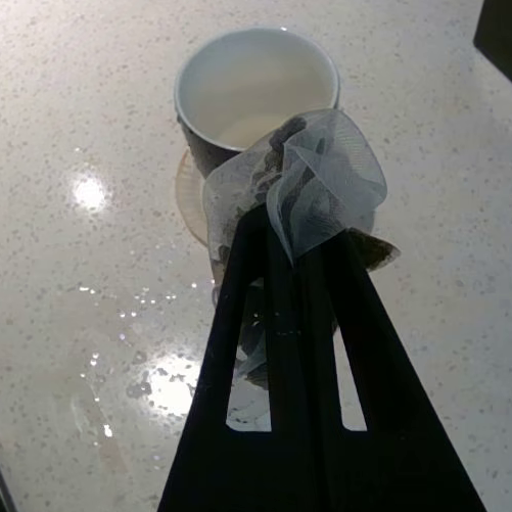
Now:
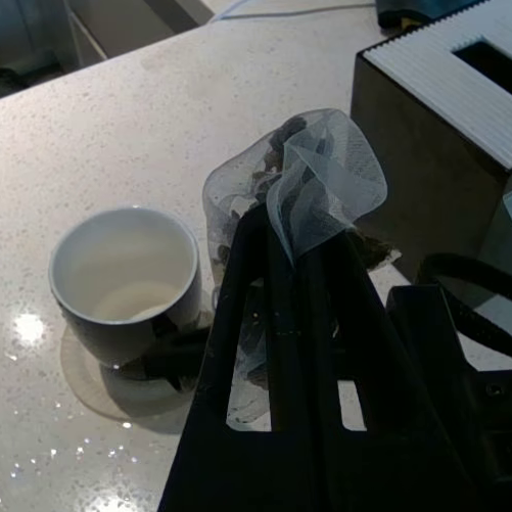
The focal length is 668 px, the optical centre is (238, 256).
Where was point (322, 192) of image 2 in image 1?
moved
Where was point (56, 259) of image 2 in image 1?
[181, 82]
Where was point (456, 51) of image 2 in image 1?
out of view
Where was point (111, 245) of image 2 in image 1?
[236, 71]
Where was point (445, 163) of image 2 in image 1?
out of view
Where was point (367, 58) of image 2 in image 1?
out of view
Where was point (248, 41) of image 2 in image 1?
out of view
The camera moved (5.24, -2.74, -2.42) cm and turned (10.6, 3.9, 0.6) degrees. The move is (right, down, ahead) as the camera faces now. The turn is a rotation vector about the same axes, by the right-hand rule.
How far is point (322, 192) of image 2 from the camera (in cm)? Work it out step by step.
Match in image 1: it moved, so can't triangulate
Depth by eye ~ 12.1 cm
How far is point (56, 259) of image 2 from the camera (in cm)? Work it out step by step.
Match in image 1: (181, 82)
Lens distortion: small
Corrected for the turn = (181, 82) rotated by (-10.6, -3.9, -0.6) degrees = (136, 209)
Disparity in x = 136 - 56 = 80 px
Pixels from centre = 136 - 238 = -102 px
Depth = (focal length * move right - pixels from centre * move ahead) / disparity = (668 * 5.24 - (-102) * (-2.42)) / 80 = (3500.32 - 246.84) / 80 = 3253.48 / 80 = 40.7 cm
